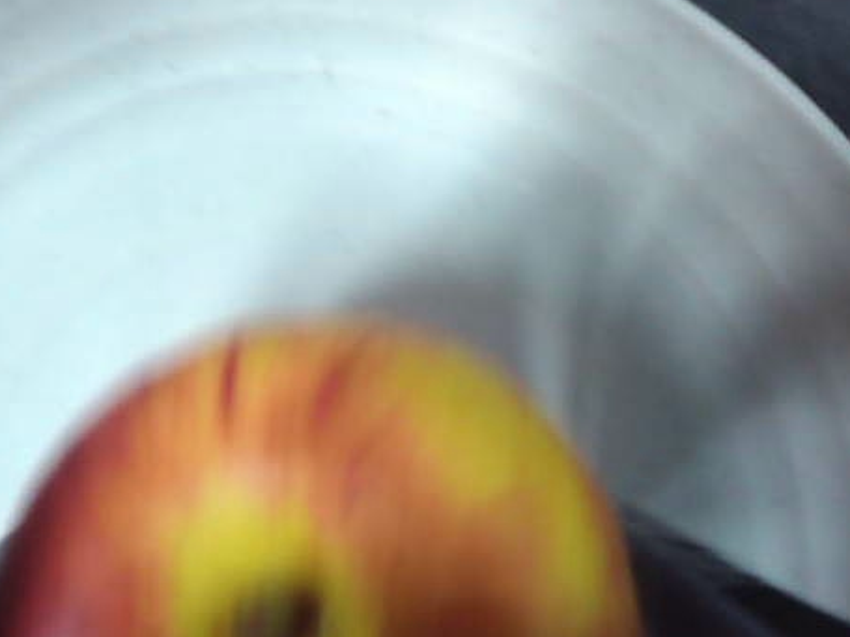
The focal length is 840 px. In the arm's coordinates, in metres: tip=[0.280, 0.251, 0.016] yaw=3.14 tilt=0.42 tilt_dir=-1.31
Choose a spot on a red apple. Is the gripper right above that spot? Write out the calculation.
Red apple: pixel (311, 583)
Spot straight below the gripper: (352, 518)
Error right in the image ≈ 0.002 m
Error up in the image ≈ 0.003 m
Image right, in the arm's axes = (cos(yaw), sin(yaw)) = (cos(3.14), sin(3.14)) = (-1.000, 0.002)
Image up, in the arm's axes = (-sin(yaw), cos(yaw)) = (-0.002, -1.000)
Move = error right · image right + error up · image up = 0.002 · (-1.000, 0.002) + 0.003 · (-0.002, -1.000) = (-0.002, -0.003) m
New position = tip + move = (0.280, 0.251) + (-0.002, -0.003) = (0.278, 0.248) m
Length of the move = √((-0.002)² + (-0.003)²) = 0.004 m
Lined up (within 0.02 m)? 0.004 < 0.02, so yes
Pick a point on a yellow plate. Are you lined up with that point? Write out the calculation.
Yellow plate: pixel (114, 191)
Spot straight below the gripper: (352, 518)
Error right in the image ≈ -0.038 m
Error up in the image ≈ 0.052 m
Image right, in the arm's axes = (cos(yaw), sin(yaw)) = (cos(3.14), sin(3.14)) = (-1.000, 0.002)
Image up, in the arm's axes = (-sin(yaw), cos(yaw)) = (-0.002, -1.000)
Move = error right · image right + error up · image up = -0.038 · (-1.000, 0.002) + 0.052 · (-0.002, -1.000) = (0.038, -0.052) m
New position = tip + move = (0.280, 0.251) + (0.038, -0.052) = (0.318, 0.199) m
Length of the move = √(0.038² + (-0.052)²) = 0.064 m
Lined up (within 0.02 m)? 0.064 ≥ 0.02, so no
